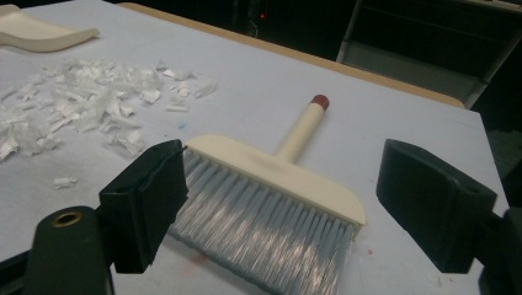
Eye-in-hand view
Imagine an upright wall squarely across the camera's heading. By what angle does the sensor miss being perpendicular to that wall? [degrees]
50 degrees
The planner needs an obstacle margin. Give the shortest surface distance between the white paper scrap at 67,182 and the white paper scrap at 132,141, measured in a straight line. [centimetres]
4.8 centimeters
